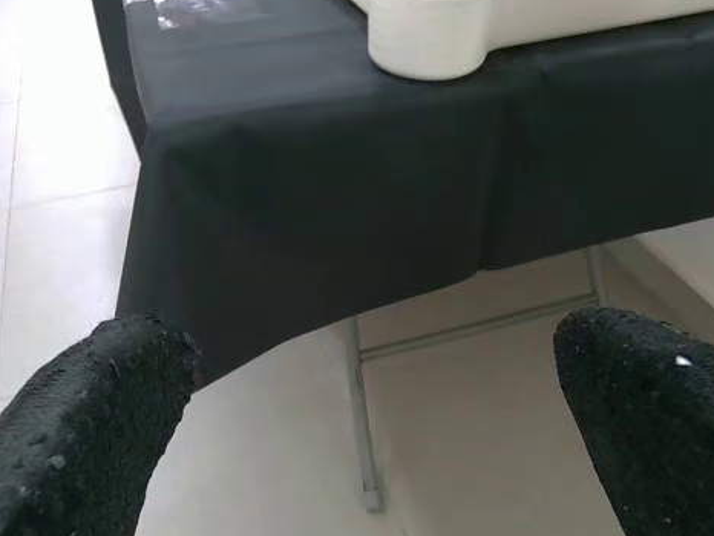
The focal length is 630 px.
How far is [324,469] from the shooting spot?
0.934 meters

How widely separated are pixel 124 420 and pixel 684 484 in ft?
0.214

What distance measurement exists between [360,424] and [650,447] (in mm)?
823

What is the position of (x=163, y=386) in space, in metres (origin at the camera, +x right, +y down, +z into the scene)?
(-0.028, 0.017, 0.088)

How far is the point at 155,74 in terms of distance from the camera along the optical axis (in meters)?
0.280

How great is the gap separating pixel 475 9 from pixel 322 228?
0.367 ft

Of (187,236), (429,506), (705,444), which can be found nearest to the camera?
(705,444)

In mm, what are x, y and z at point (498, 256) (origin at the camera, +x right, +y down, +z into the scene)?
(75, -6, 335)

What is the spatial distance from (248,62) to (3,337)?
1.055 metres

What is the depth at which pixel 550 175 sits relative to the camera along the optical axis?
0.314 meters

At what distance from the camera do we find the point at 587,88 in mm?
294

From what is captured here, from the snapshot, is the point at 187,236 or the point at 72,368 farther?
the point at 187,236

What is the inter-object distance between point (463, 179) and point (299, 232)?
0.270 ft

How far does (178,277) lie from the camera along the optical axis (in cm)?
27.3

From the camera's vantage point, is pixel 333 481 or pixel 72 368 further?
pixel 333 481

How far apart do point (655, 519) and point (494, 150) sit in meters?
0.239

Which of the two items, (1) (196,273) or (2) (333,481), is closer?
(1) (196,273)

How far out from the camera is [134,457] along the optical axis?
7.8cm

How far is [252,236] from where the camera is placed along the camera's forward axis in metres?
0.275

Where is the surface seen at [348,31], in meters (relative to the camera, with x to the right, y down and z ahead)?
(-0.004, -0.120, 0.317)

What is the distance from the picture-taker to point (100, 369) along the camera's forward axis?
0.074m

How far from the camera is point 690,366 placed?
2.97 inches

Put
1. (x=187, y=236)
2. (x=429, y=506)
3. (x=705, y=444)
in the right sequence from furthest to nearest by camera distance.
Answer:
1. (x=429, y=506)
2. (x=187, y=236)
3. (x=705, y=444)
